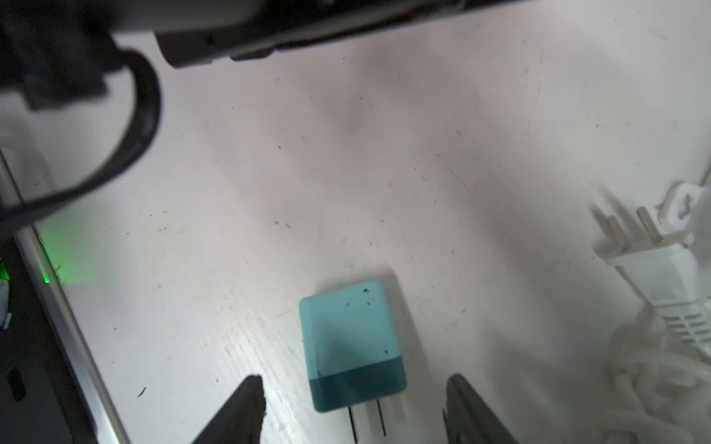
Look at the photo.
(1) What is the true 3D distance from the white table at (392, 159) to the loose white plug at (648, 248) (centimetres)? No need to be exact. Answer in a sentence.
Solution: It comes to 13 centimeters.
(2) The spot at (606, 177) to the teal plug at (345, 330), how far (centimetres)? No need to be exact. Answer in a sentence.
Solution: That's roughly 16 centimeters.
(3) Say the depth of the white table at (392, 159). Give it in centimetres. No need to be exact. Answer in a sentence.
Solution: I'd estimate 18 centimeters.
